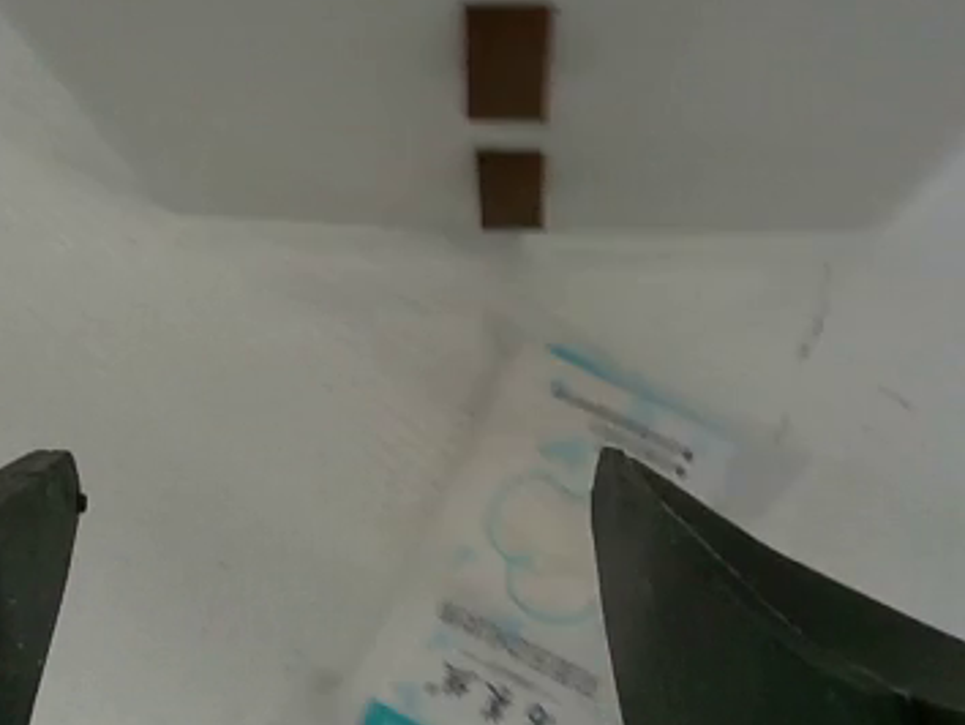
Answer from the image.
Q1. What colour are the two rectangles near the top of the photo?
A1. Brown

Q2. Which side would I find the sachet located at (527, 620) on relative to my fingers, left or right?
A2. Right

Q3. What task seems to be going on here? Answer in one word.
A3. Grasping

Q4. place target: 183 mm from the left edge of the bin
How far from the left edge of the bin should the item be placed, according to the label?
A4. 183 mm

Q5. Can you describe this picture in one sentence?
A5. Two dark gripper fingers are held over a white surface where a white packet with blue and black printing lies, with a pale panel bearing two brown rectangles at the top.

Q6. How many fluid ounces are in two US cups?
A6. 16 fluid ounces

